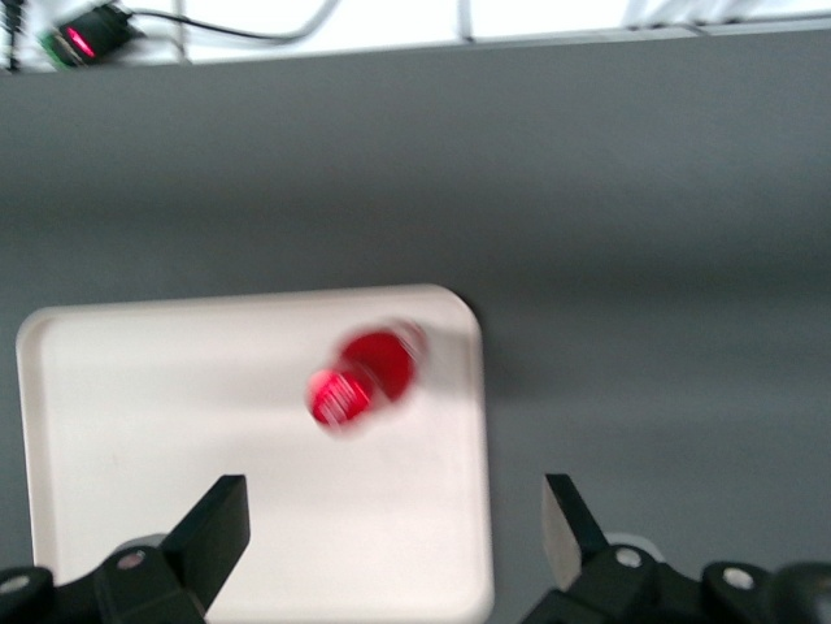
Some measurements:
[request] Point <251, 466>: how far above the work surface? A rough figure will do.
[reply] It's 0 millimetres up.
